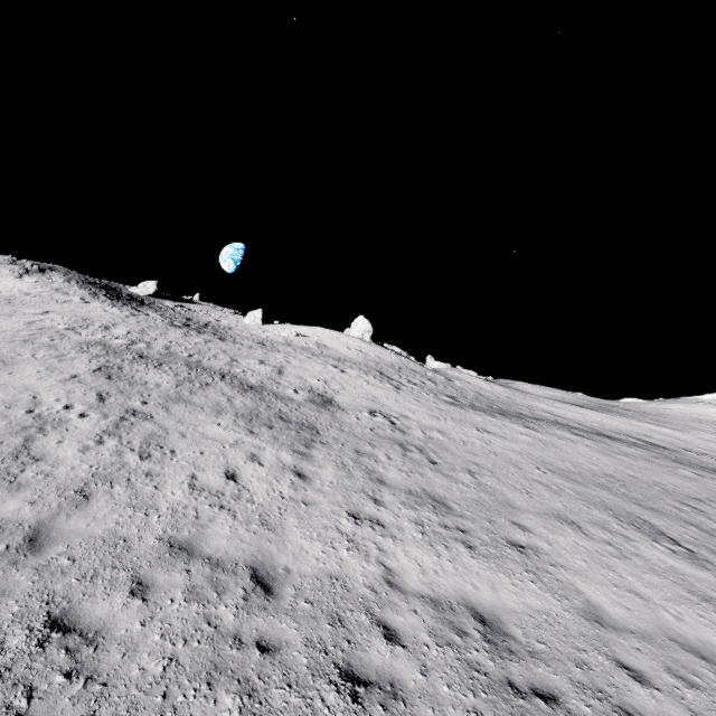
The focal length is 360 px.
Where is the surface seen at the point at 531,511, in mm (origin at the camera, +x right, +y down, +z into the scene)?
(5383, 4760, 11078)

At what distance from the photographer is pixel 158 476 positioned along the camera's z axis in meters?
9.27

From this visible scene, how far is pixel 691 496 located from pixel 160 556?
19.9 metres

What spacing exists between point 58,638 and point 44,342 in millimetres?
20051

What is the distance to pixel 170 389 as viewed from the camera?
16219 mm

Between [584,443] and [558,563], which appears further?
[584,443]

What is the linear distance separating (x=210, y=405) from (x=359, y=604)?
11.1 metres

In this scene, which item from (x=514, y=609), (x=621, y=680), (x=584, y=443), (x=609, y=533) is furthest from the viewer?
(x=584, y=443)

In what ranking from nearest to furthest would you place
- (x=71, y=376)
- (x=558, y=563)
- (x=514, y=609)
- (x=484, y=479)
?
(x=514, y=609) < (x=558, y=563) < (x=484, y=479) < (x=71, y=376)

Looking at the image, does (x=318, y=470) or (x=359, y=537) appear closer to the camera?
(x=359, y=537)

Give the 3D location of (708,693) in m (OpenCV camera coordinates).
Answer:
(5.69, 5.43, 5.80)

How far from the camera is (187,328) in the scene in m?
34.0

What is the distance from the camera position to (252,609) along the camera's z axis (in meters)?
5.81

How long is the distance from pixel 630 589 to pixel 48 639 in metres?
11.0

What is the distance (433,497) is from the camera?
10.8m

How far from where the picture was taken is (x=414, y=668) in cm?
529

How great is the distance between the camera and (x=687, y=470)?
19281 millimetres

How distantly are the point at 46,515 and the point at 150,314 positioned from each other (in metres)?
34.1

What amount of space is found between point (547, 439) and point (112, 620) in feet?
67.8

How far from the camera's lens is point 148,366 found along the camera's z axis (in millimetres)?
19109

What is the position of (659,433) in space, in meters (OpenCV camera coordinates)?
(26.07, 6.53, 30.95)

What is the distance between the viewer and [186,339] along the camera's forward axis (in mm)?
28156
